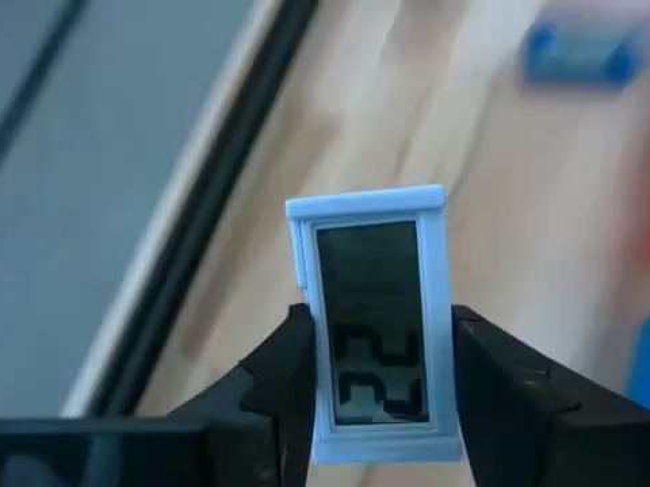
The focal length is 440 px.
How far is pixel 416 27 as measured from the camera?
29.5cm

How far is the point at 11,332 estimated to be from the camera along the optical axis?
3.601 feet

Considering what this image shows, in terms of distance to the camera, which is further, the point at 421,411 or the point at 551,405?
the point at 421,411

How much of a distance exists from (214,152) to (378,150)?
0.10 meters

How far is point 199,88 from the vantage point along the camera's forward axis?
46.59 inches

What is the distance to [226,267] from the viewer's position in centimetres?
27.5

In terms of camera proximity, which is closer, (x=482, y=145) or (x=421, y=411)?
(x=421, y=411)

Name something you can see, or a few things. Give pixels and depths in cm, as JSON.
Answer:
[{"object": "dark screen", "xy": [371, 325], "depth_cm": 9.4}]

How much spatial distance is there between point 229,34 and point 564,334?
1.24 meters

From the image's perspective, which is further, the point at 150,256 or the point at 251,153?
the point at 251,153

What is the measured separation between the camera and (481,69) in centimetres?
28.2

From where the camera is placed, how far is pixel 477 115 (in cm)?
27.5

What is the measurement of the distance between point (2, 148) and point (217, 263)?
1274mm

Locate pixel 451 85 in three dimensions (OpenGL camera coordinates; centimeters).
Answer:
(8.2, 10.3, -28.2)

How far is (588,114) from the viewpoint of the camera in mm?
265

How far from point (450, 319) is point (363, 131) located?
209mm

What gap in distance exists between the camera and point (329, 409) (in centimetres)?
9.8

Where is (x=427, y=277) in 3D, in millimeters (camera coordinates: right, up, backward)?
(21, -7, -89)
